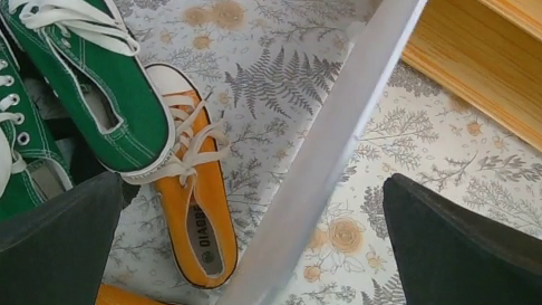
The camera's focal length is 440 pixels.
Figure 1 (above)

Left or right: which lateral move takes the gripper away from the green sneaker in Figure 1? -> right
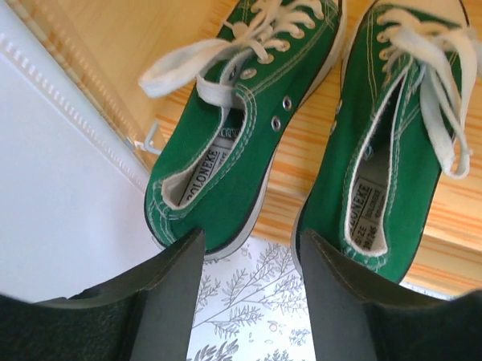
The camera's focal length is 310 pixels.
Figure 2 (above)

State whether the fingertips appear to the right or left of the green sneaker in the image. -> left
